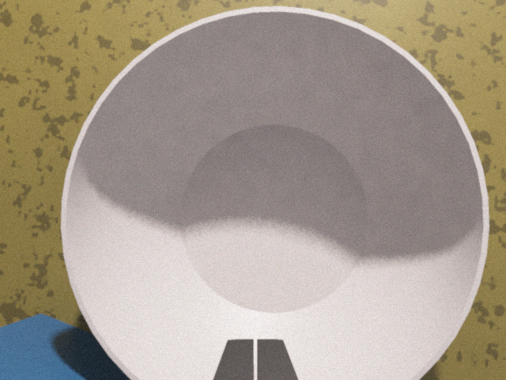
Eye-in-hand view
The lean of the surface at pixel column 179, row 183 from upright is 54 degrees.
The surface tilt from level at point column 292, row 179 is 0 degrees.
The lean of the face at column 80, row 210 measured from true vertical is 5 degrees.
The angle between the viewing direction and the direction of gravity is 6 degrees.
